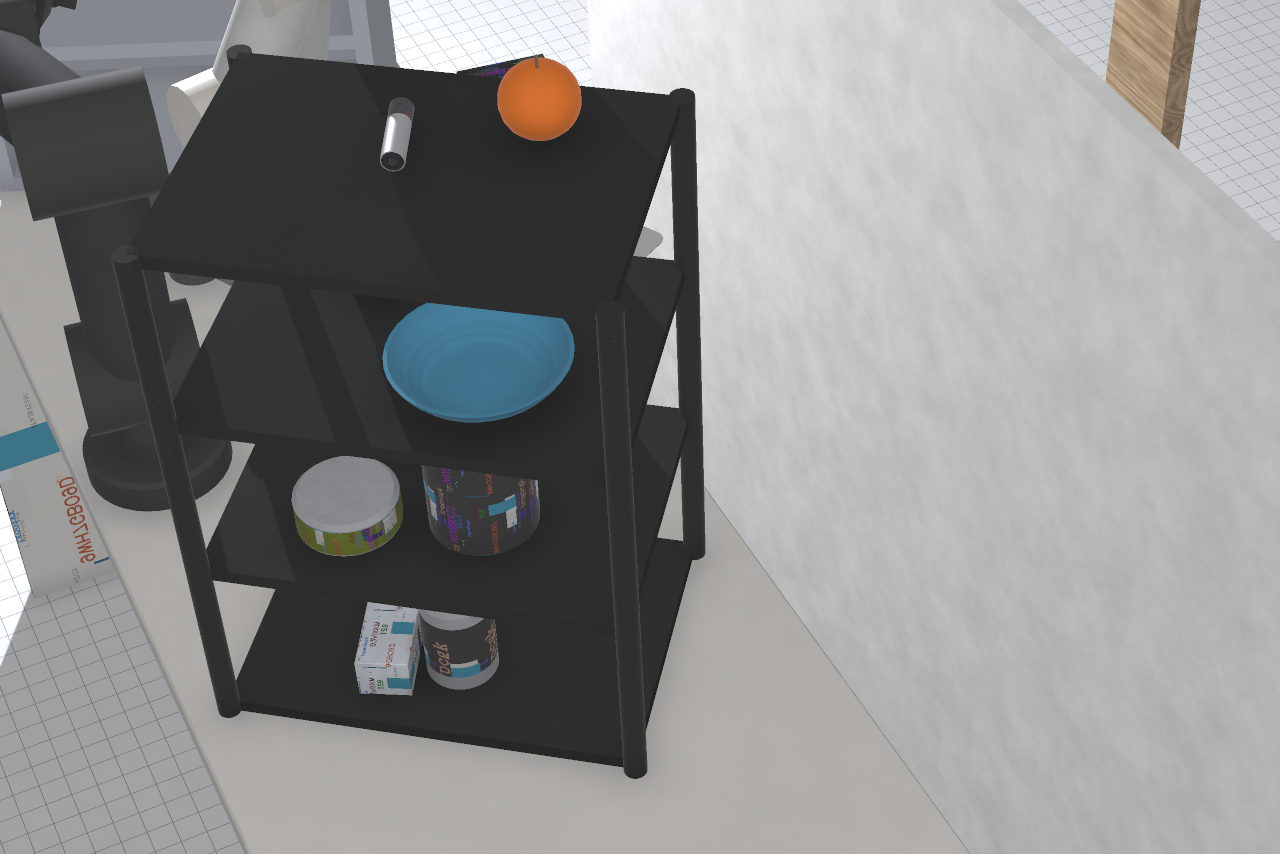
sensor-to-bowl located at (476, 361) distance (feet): 6
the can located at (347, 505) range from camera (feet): 6
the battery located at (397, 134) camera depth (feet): 6
